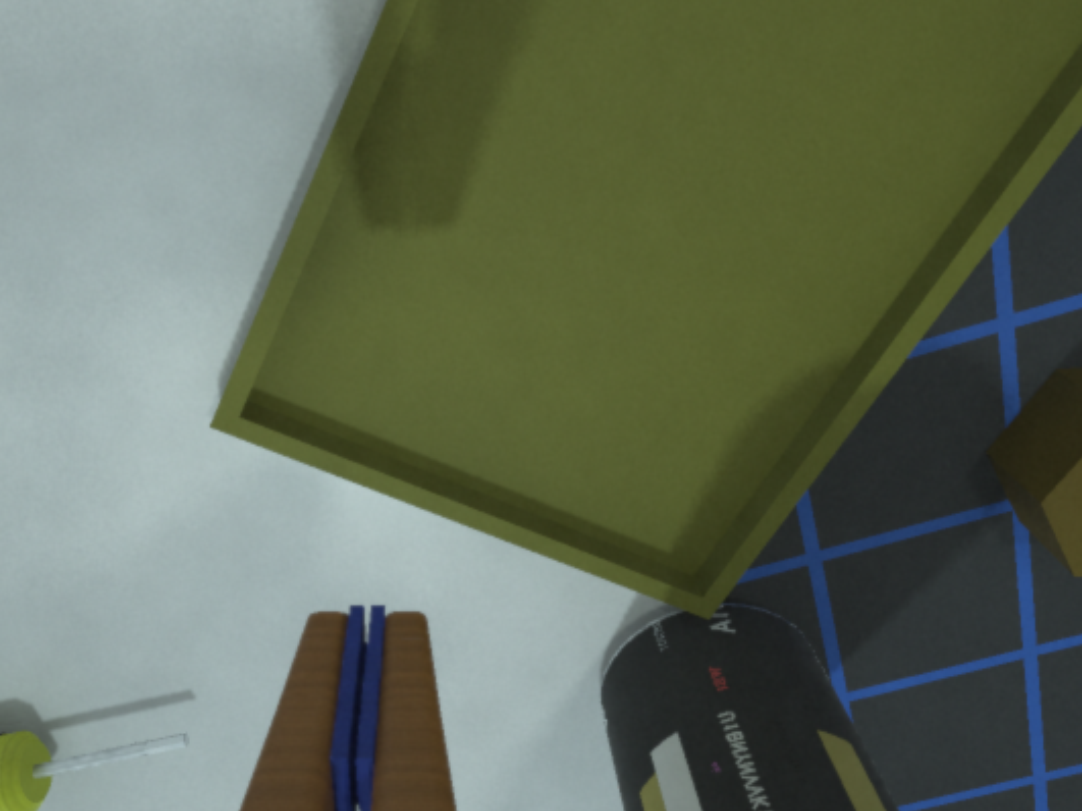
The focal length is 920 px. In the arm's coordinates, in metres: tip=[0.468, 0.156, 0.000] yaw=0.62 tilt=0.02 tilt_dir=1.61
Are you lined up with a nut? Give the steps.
Nut: pixel (1078, 453)
Spot straight below the gripper: (390, 391)
Error right in the picture ≈ 0.135 m
Error up in the picture ≈ -0.007 m
Picture right, in the arm's axes = (cos(yaw), sin(yaw)) = (cos(0.62), sin(0.62)) = (0.814, 0.581)
Picture up, in the arm's axes = (-sin(yaw), cos(yaw)) = (-0.581, 0.814)
Move = error right × picture right + error up × picture up = 0.135 × (0.814, 0.581) + (-0.007) × (-0.581, 0.814) = (0.114, 0.073) m
Target = tip + move = (0.468, 0.156) + (0.114, 0.073) = (0.582, 0.229) m
Distance to move = √(0.114² + 0.073²) = 0.135 m
Lined up (within 0.02 m)? 0.135 ≥ 0.02, so no
